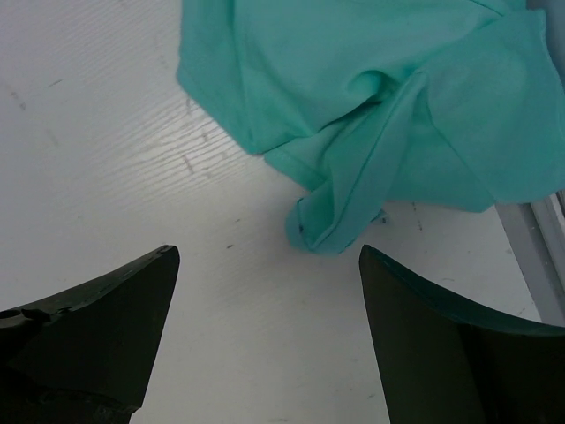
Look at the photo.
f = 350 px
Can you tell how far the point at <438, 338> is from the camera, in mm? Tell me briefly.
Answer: From where the picture was taken, the point at <438, 338> is about 78 mm away.
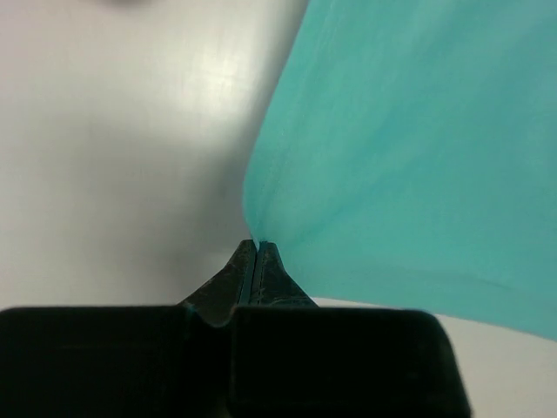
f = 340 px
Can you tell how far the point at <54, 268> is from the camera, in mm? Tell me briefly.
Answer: From where the picture was taken, the point at <54, 268> is about 207 mm away.
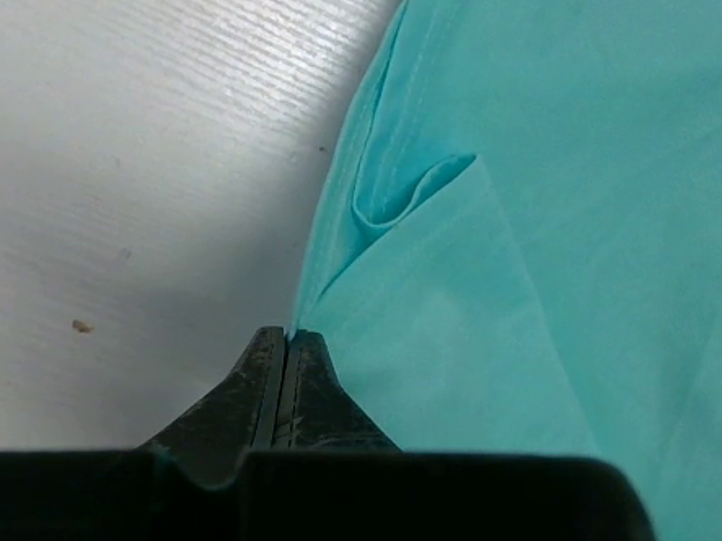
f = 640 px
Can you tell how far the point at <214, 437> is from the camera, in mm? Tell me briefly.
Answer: From where the picture was taken, the point at <214, 437> is about 84 mm away.
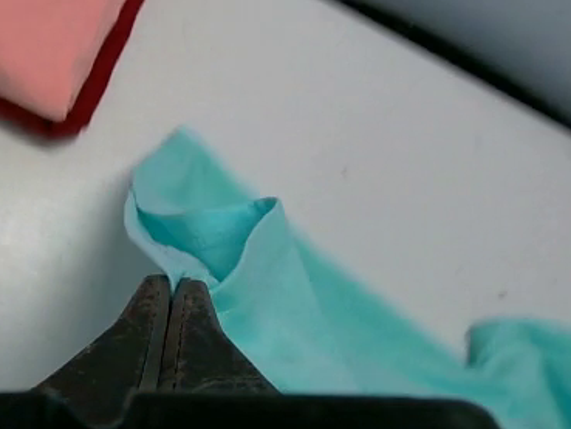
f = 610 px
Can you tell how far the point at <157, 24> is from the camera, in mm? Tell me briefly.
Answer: From where the picture was taken, the point at <157, 24> is about 539 mm away.
